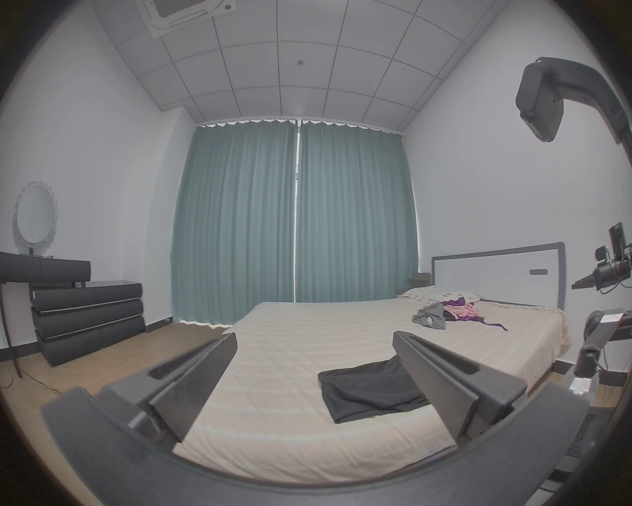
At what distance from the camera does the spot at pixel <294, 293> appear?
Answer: 76.5 in
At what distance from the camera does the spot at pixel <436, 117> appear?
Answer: 58.9 in
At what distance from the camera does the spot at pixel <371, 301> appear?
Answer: 66.0 in
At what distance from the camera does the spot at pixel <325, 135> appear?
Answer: 85.6 in
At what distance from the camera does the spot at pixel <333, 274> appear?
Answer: 79.3 in
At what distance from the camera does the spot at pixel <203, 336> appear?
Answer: 58.2 in
